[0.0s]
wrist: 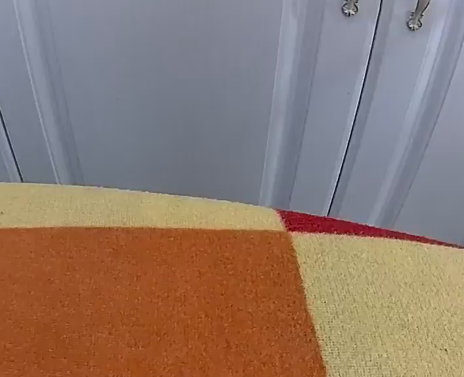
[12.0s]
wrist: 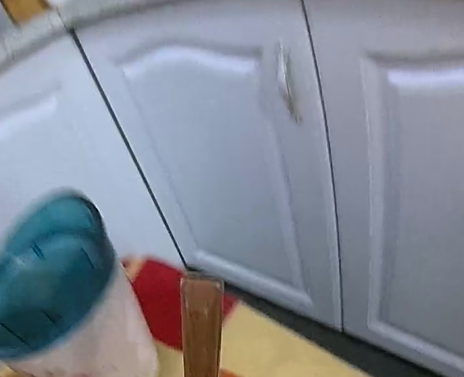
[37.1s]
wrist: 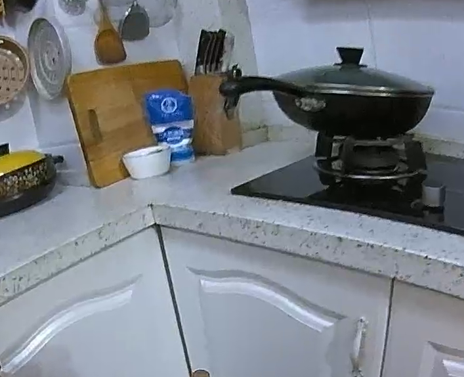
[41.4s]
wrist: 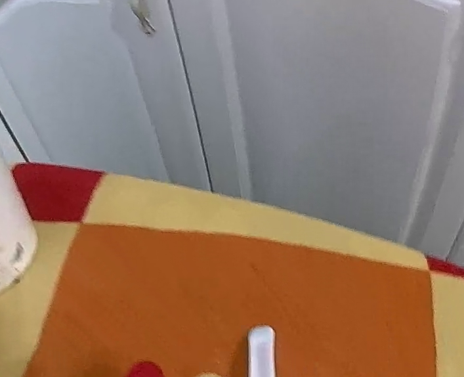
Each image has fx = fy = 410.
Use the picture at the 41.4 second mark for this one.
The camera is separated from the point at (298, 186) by 67.6 centimetres.
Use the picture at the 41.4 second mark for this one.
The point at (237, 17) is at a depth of 49.6 centimetres.
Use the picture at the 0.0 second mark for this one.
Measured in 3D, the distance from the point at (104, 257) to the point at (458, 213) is 56.2 centimetres.
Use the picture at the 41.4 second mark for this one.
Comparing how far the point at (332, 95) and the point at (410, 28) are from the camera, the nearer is the point at (410, 28).
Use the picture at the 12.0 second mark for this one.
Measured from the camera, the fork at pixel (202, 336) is 9.3 centimetres away.
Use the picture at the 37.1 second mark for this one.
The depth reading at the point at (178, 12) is 111.8 centimetres.
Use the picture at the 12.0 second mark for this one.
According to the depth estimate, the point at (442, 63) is 36.3 centimetres from the camera.
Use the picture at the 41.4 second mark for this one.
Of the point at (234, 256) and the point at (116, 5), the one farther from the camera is the point at (116, 5).
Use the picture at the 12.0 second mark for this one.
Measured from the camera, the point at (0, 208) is 62.5 centimetres away.
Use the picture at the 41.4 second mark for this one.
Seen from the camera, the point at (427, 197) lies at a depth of 58.3 centimetres.
